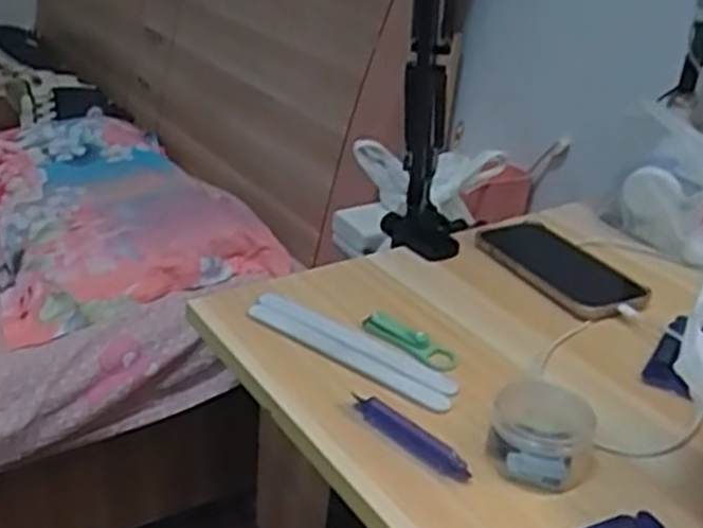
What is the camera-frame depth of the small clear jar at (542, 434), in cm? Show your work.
Edge pixels: (542, 379), (542, 489)
Physical size across the line of sight: about 6.6 cm
Size in the image = 489 - 379 = 110 px
Focal length: about 840 px
Depth = focal length * physical size / size in the image = 840 * 6.6 / 110 = 50.4 cm
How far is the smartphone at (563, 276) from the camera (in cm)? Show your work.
Edge pixels: (482, 230), (618, 312)
Physical size across the line of sight: about 13.7 cm
Size in the image = sqrt((618 - 482)^2 + (312 - 230)^2) = 159 px
Depth = focal length * physical size / size in the image = 840 * 13.7 / 159 = 72.4 cm
